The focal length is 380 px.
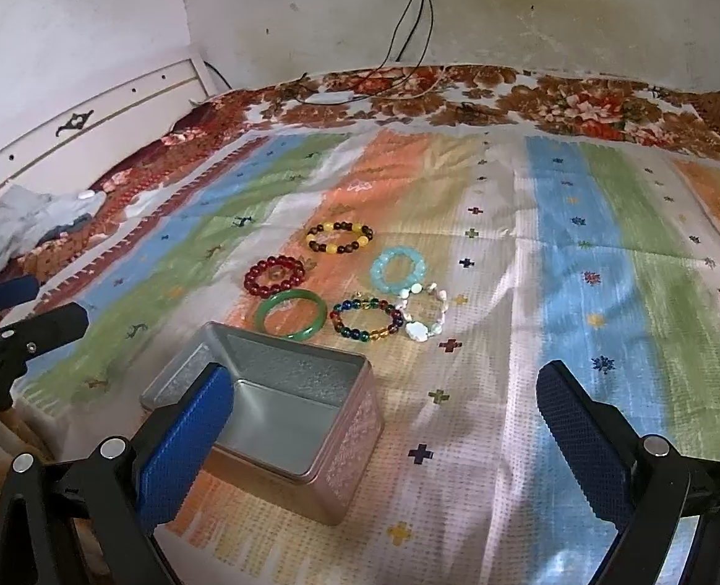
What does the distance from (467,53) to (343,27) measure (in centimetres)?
40.2

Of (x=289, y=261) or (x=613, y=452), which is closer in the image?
(x=613, y=452)

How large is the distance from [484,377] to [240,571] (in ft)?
0.753

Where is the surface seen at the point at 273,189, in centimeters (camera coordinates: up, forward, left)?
(17.5, 62.9, 15.1)

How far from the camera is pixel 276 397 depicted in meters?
0.298

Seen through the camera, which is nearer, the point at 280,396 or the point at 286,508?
the point at 286,508

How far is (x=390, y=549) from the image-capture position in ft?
0.623

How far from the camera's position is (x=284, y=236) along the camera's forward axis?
505 mm

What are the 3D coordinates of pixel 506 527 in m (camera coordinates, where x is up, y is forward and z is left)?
(-0.147, 0.189, -0.086)

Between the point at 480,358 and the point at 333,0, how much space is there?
46.14 inches

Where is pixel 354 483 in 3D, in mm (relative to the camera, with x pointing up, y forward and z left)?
(-123, 223, 5)

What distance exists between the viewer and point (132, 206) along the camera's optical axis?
0.692m

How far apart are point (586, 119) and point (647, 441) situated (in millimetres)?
921

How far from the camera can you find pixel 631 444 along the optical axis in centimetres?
6.3

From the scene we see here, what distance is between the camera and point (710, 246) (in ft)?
1.155

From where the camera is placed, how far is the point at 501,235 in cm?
42.6

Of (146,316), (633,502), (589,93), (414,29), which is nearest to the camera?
(633,502)

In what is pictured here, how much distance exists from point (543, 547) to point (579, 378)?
0.481 ft

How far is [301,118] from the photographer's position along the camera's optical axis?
963 mm

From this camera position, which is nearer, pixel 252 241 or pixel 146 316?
pixel 146 316

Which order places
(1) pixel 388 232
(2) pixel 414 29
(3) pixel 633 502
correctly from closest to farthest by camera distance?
(3) pixel 633 502
(1) pixel 388 232
(2) pixel 414 29

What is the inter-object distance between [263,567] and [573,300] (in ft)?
1.156

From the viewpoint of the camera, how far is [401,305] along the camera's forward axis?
365 millimetres
